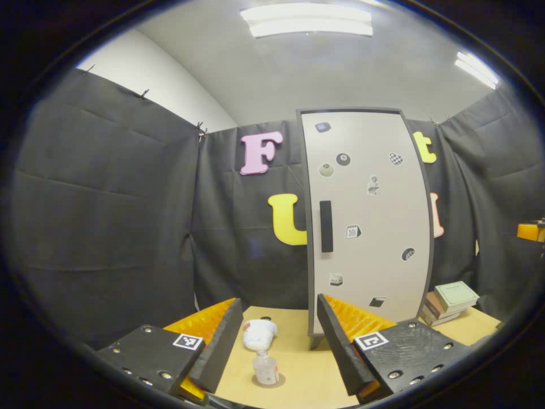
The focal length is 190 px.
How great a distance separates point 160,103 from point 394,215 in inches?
77.95

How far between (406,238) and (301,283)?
0.654 m

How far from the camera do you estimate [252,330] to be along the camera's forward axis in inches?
20.91

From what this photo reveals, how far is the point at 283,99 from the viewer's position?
89.31 inches

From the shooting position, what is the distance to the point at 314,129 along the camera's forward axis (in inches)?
20.76

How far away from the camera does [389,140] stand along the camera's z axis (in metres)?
0.464

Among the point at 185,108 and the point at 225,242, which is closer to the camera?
the point at 225,242

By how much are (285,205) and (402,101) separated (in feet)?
8.487

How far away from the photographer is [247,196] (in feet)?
3.521

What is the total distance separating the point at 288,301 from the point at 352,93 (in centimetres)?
278.6

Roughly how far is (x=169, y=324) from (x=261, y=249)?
776 millimetres

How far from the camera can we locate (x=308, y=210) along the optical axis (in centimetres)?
48.0

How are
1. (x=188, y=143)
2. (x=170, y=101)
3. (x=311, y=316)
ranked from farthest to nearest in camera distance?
(x=170, y=101)
(x=188, y=143)
(x=311, y=316)

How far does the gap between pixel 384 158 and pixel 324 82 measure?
2190 mm

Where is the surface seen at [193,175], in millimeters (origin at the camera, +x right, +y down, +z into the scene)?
(-571, -235, 1203)

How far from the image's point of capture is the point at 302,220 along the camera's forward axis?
0.944 m

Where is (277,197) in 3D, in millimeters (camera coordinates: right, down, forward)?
(27, -45, 1017)

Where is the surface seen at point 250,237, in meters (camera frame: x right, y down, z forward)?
(-0.129, 0.214, 1.009)

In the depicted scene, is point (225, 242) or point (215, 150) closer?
point (225, 242)

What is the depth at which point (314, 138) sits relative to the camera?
52.0 centimetres

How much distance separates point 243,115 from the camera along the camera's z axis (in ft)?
8.884

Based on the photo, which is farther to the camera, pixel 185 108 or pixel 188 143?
pixel 185 108

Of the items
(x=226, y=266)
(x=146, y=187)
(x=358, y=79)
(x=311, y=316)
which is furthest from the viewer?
(x=358, y=79)
